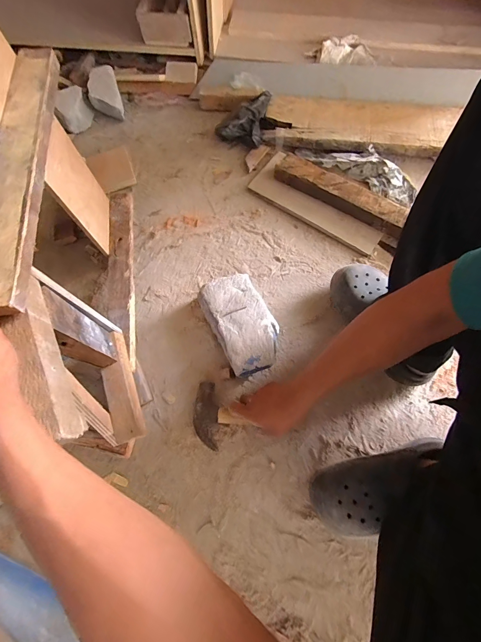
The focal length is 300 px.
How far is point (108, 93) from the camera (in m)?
0.830
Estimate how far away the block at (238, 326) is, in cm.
62.1
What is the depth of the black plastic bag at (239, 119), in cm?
84.3
